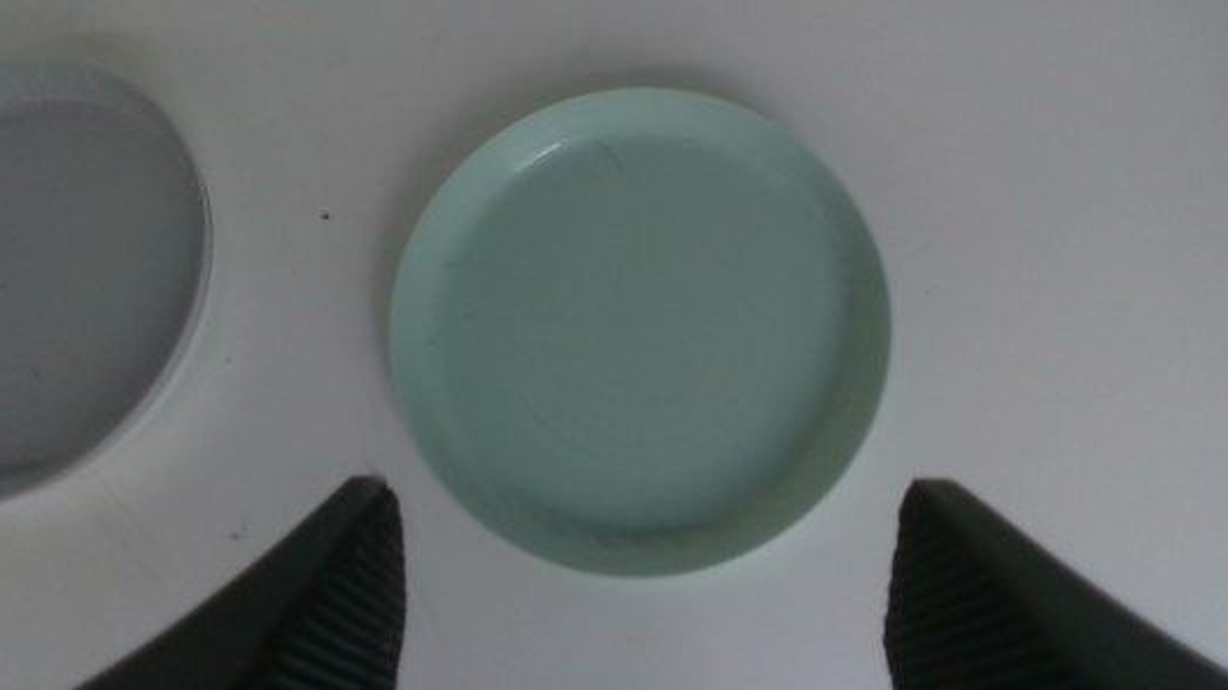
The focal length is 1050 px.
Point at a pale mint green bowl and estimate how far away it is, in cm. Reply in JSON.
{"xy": [639, 327], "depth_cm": 39.6}
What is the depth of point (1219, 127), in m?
0.393
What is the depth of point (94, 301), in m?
0.426
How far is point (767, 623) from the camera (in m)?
0.358
